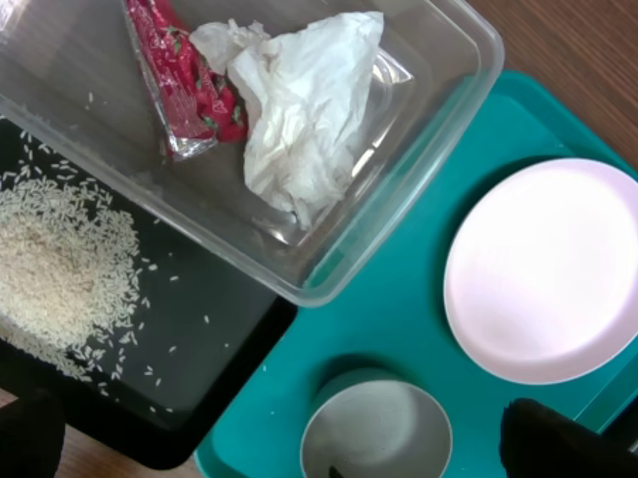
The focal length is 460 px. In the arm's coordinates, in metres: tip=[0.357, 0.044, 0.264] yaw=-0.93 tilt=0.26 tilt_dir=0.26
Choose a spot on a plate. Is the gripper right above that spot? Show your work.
Plate: pixel (558, 252)
Spot straight below the gripper: (249, 224)
Error right in the picture ≈ 0.257 m
Error up in the picture ≈ -0.023 m
Picture right, in the arm's axes = (cos(yaw), sin(yaw)) = (cos(-0.93), sin(-0.93)) = (0.598, -0.802)
Picture up, in the arm's axes = (-sin(yaw), cos(yaw)) = (0.802, 0.598)
Move = error right × picture right + error up × picture up = 0.257 × (0.598, -0.802) + (-0.023) × (0.802, 0.598) = (0.135, -0.220) m
New position = tip + move = (0.357, 0.044) + (0.135, -0.220) = (0.492, -0.176) m
Distance to move = √(0.135² + (-0.220)²) = 0.258 m
Lined up (within 0.02 m)? 0.258 ≥ 0.02, so no
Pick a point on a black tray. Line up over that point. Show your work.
Black tray: pixel (159, 440)
Spot straight below the gripper: (249, 224)
Error right in the picture ≈ -0.076 m
Error up in the picture ≈ -0.184 m
Picture right, in the arm's axes = (cos(yaw), sin(yaw)) = (cos(-0.93), sin(-0.93)) = (0.598, -0.802)
Picture up, in the arm's axes = (-sin(yaw), cos(yaw)) = (0.802, 0.598)
Move = error right × picture right + error up × picture up = -0.076 × (0.598, -0.802) + (-0.184) × (0.802, 0.598) = (-0.193, -0.049) m
New position = tip + move = (0.357, 0.044) + (-0.193, -0.049) = (0.164, -0.005) m
Distance to move = √((-0.193)² + (-0.049)²) = 0.199 m
Lined up already (within 0.02 m)? 0.199 ≥ 0.02, so no
